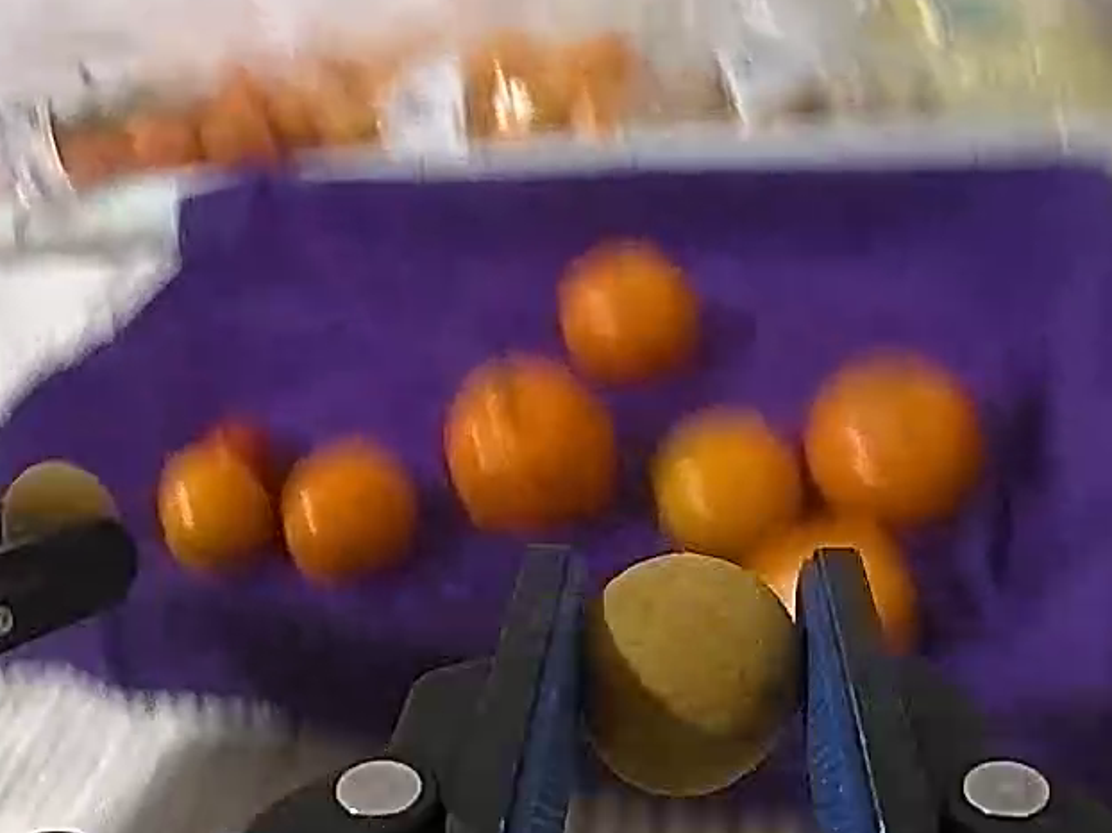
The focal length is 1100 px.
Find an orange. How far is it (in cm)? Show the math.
Position in the image: (724, 474)
Endpoints: (664, 529), (779, 438)
Span in the image = sqrt((779 - 664)^2 + (529 - 438)^2) = 147 px
True span ≈ 3.4 cm
Distance = focal length * true span / span in the image = 1100 * 3.4 / 147 = 25.4 cm
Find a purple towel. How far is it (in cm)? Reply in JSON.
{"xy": [317, 313], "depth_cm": 38.4}
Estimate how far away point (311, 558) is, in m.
0.27
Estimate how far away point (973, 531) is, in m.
0.25
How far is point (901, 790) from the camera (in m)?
0.08
